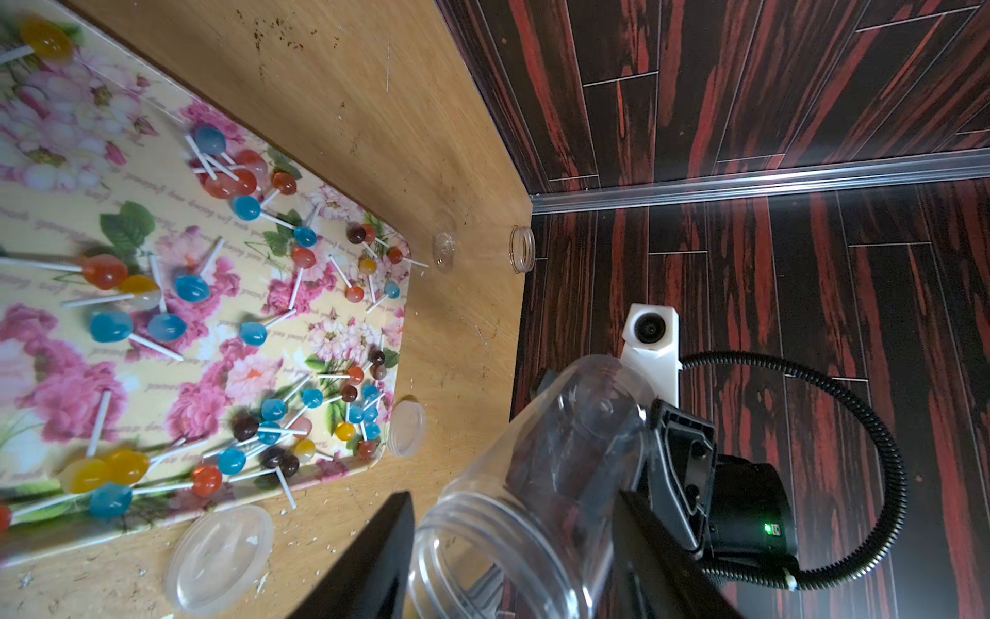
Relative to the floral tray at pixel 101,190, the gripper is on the right.
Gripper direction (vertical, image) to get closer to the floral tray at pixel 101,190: up.
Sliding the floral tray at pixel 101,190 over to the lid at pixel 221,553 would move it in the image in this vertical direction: down.
